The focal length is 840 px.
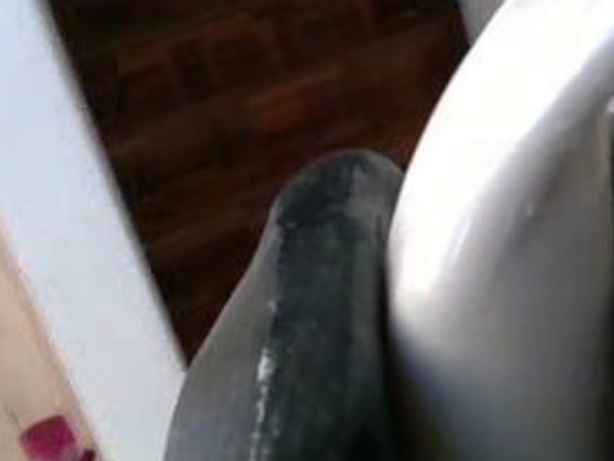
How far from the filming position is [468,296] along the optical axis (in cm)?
6.1

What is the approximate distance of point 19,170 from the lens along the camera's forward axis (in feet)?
3.210

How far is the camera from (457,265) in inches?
2.41

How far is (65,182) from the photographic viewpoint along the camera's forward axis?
0.995m

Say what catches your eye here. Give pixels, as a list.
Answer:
- white looped grip (548,195)

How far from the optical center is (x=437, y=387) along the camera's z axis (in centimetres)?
6.5

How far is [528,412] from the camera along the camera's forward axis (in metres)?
0.065

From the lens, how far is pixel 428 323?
0.208ft

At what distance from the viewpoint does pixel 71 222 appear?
3.307ft
